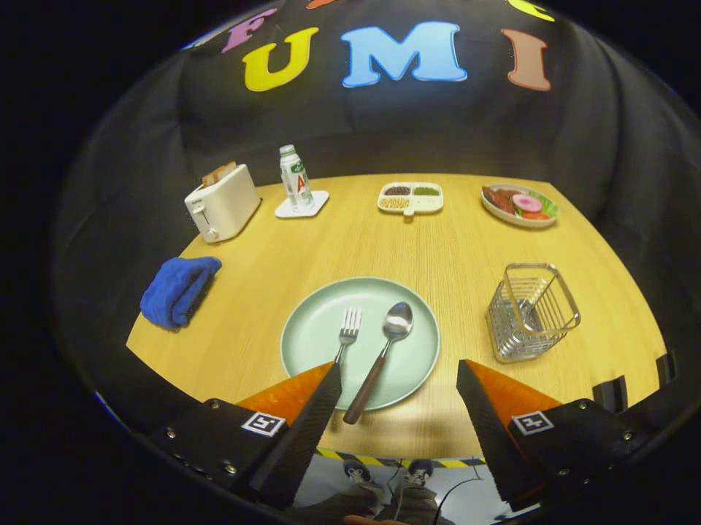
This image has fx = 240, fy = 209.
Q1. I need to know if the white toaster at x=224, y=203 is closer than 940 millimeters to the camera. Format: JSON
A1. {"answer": true}

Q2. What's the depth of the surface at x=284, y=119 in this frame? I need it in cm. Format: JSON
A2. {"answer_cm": 64.3}

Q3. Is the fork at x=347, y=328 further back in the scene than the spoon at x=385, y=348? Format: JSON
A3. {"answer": true}

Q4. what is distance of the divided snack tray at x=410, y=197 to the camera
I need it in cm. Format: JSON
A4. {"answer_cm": 53.8}

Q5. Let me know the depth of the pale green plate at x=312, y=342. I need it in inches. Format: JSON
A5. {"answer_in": 11.7}

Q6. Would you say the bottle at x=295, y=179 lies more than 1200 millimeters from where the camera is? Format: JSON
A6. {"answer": false}

